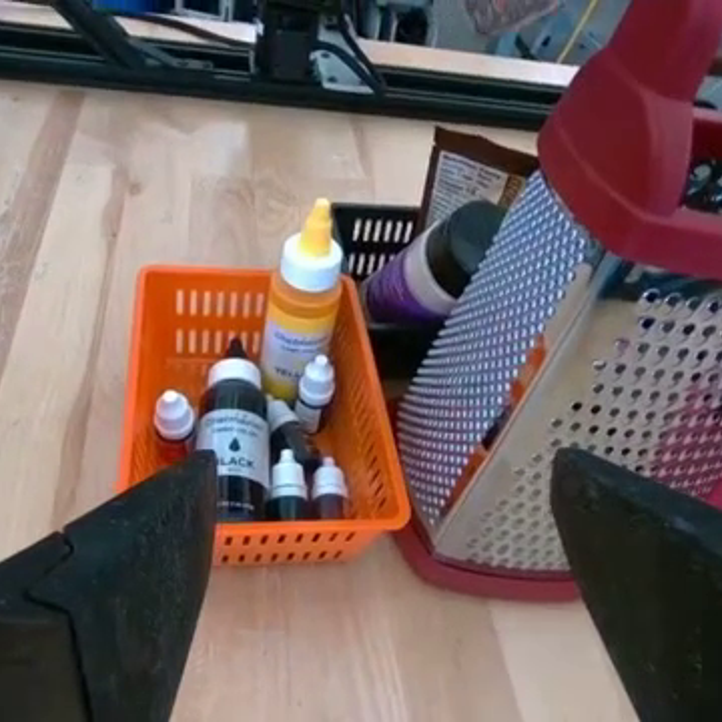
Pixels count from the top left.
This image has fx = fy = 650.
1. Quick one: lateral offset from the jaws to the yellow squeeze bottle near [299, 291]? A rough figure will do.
Left: 0.02m.
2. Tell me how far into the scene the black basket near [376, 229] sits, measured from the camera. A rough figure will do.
Around 0.41m.
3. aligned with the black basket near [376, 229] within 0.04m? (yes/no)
Yes.
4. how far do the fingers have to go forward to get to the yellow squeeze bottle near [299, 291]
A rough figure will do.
Around 0.19m.
